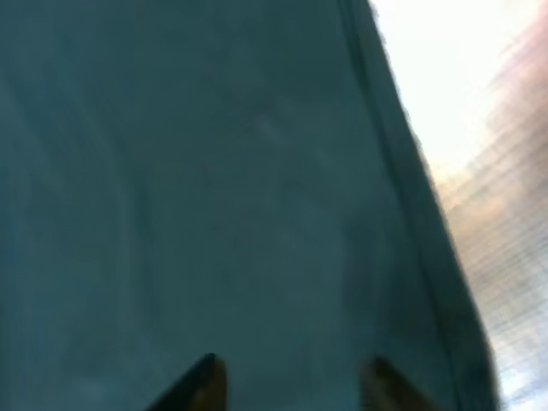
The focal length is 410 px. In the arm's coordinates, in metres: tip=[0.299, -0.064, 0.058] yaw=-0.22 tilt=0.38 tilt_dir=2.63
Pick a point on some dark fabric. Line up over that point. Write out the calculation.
Dark fabric: at (164, 208)
Where the gripper would land: (351, 273)
Gap right in the image: about -0.079 m
Gap up in the image: about 0.017 m
Image right, in the arm's axes = (cos(yaw), sin(yaw)) = (cos(-0.22), sin(-0.22)) = (0.976, -0.218)
Image up, in the arm's axes = (-sin(yaw), cos(yaw)) = (0.218, 0.976)
Move = gap right * image right + gap up * image up = -0.079 * (0.976, -0.218) + 0.017 * (0.218, 0.976) = (-0.073, 0.034) m
New position = tip + move = (0.299, -0.064) + (-0.073, 0.034) = (0.226, -0.030) m
Length of the move = sqrt((-0.073)^2 + 0.034^2) = 0.081 m
Lined up before the move (within 0.02 m)? 0.081 >= 0.02, so no
